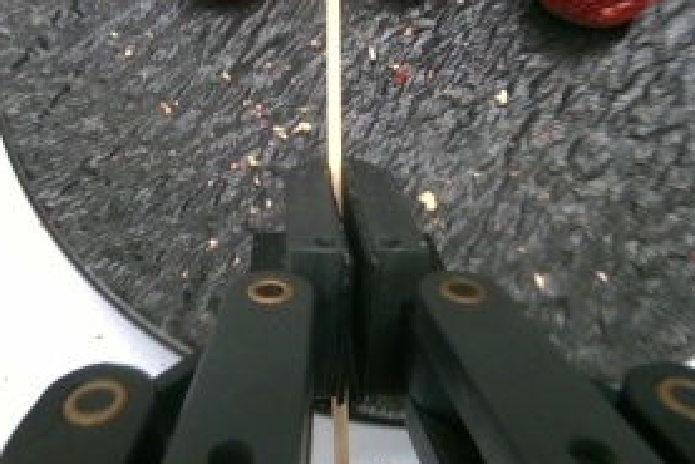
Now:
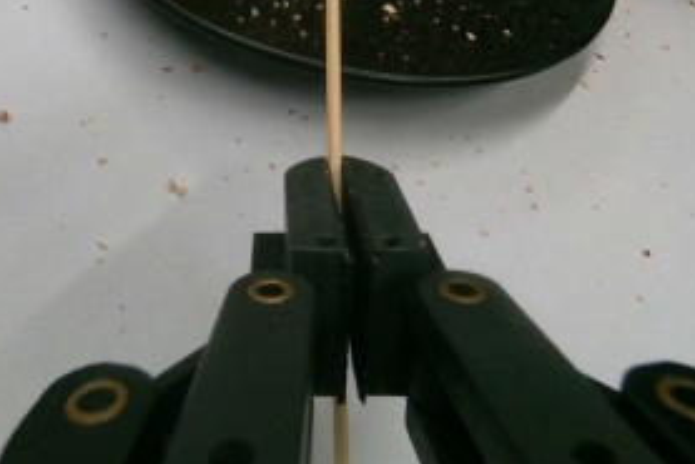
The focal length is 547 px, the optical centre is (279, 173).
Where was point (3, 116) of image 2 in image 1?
out of view
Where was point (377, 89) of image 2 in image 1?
hidden
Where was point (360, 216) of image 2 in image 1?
on the gripper
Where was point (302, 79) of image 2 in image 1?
hidden
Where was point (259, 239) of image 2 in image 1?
on the gripper
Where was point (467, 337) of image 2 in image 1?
on the gripper
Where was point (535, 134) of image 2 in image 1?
hidden
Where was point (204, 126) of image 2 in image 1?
hidden
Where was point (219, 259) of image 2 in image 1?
out of view
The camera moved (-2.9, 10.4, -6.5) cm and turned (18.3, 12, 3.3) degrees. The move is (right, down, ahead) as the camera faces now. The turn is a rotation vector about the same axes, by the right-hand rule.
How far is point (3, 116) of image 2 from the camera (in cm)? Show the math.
Same point in image 1: out of view, so can't triangulate
Depth by eye ≈ 15.3 cm
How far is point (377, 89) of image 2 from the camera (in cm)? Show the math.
Same point in image 1: hidden, so can't triangulate
Depth by eye ≈ 18.2 cm
